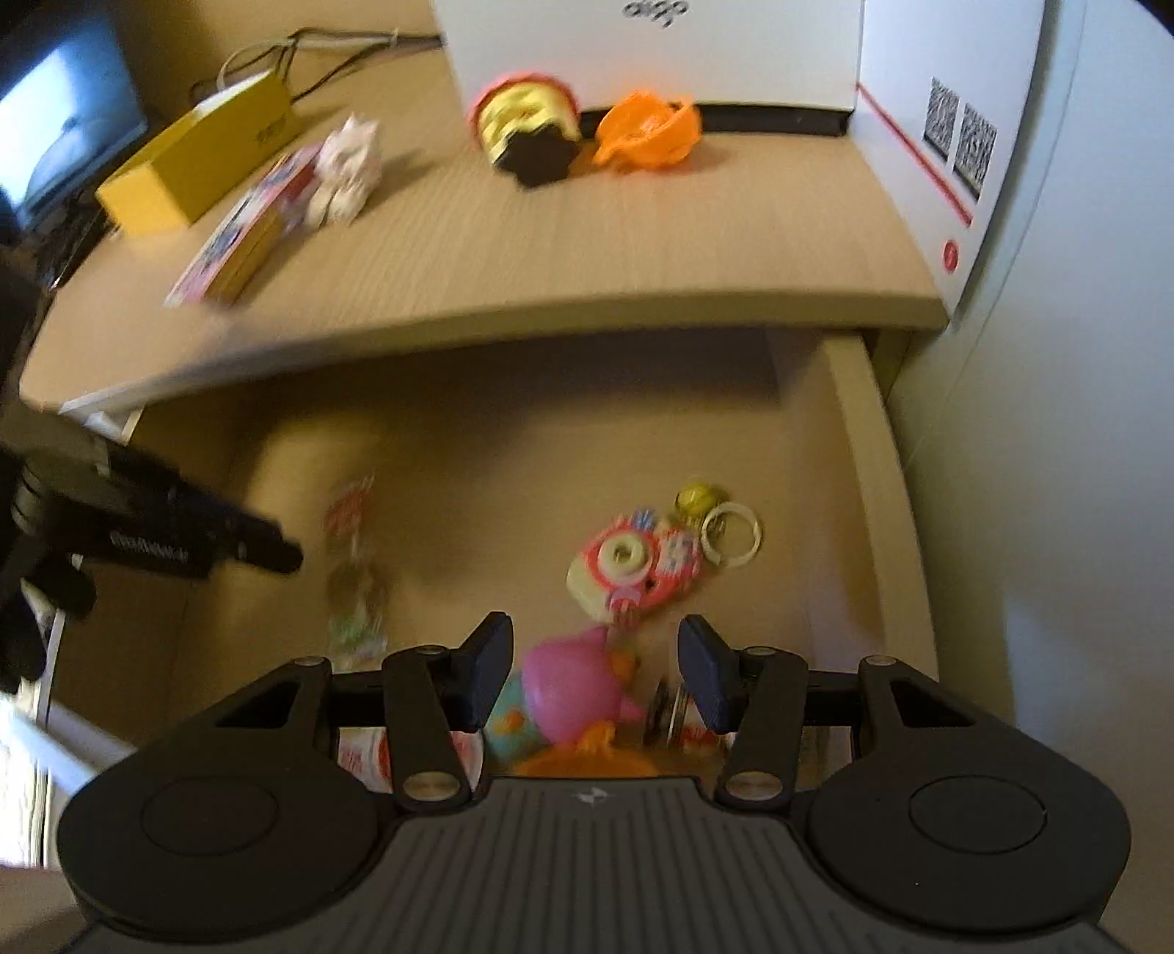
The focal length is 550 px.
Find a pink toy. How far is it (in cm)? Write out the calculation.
Pixel: (577, 680)
Edge pixels: (526, 702), (633, 672)
Apparent size = sqrt((633 - 526)^2 + (702 - 672)^2) = 111 px
Real size ≈ 5.2 cm
Depth = focal length * real size / apparent size = 550 * 5.2 / 111 = 25.8 cm
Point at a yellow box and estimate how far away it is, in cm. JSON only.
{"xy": [193, 164], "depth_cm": 30.4}
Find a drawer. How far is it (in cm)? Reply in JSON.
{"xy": [503, 455], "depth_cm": 31.9}
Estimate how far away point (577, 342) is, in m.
0.353
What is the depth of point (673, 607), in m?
0.269
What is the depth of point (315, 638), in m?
0.279
